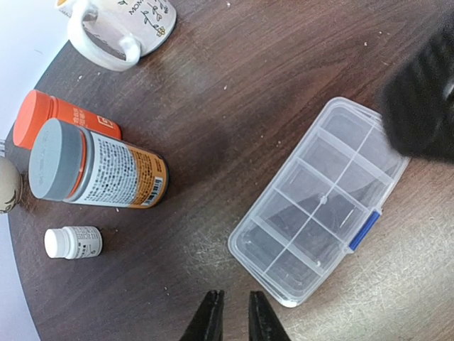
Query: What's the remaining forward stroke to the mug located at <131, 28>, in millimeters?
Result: 177 millimeters
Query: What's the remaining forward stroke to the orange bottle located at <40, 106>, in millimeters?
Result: 92 millimeters
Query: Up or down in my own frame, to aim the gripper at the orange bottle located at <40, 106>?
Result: up
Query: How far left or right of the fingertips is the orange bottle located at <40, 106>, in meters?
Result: left 0.160 meters
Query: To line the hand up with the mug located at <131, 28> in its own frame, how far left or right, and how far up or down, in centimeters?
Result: left 10.6 centimeters / up 14.5 centimeters
